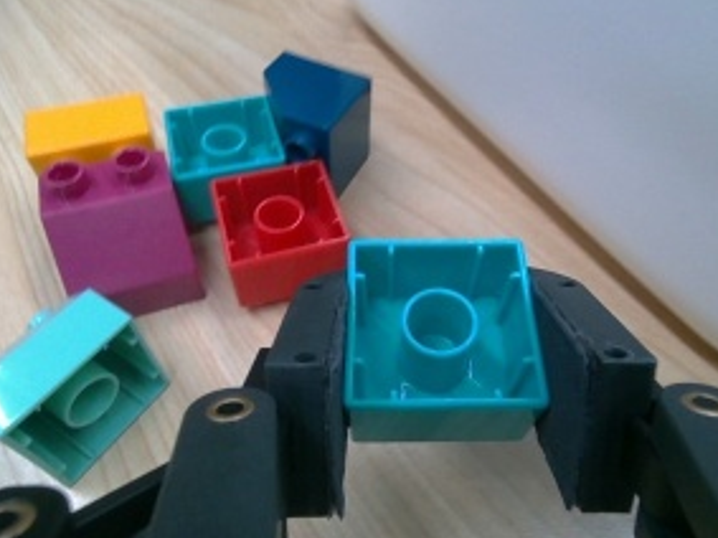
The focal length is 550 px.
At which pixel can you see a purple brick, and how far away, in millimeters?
(117, 232), 142 millimeters

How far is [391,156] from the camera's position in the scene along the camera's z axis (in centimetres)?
19.5

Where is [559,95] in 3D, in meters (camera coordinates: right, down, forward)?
(0.054, -0.047, 0.147)

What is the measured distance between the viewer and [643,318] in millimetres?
155

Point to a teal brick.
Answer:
[440, 338]

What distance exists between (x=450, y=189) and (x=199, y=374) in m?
0.099

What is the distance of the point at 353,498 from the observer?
0.126m

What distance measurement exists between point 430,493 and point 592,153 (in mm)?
97

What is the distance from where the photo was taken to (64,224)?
0.139 metres

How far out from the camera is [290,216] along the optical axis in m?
0.154

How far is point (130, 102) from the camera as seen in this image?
16.2cm

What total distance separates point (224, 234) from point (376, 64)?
0.402 ft

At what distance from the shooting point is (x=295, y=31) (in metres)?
0.243

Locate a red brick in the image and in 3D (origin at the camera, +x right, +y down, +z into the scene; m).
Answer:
(277, 227), at (-0.022, -0.012, 0.155)

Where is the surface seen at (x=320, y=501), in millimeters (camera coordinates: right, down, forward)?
(-5, 29, 69)

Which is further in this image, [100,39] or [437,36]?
[100,39]

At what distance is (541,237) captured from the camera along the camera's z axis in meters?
0.173

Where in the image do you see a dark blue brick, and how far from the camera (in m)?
(320, 112), 0.160 m

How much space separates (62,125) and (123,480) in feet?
0.315

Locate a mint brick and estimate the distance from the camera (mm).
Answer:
(62, 384), 117 mm

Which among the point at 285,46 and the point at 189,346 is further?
the point at 285,46

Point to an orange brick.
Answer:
[90,128]

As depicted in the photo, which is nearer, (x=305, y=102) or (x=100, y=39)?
(x=305, y=102)
